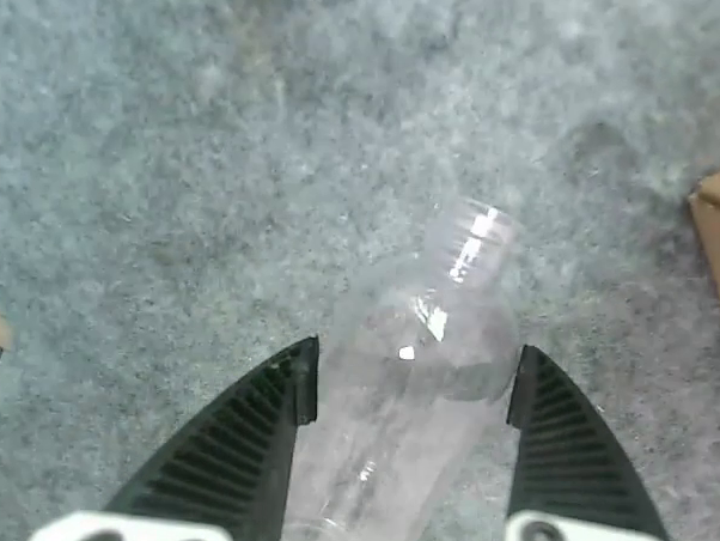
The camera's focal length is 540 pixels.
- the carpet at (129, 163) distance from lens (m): 0.13
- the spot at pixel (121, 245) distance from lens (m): 0.14
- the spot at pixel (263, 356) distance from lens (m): 0.15
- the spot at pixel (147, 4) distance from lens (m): 0.12
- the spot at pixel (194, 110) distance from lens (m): 0.13
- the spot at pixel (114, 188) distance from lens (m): 0.13
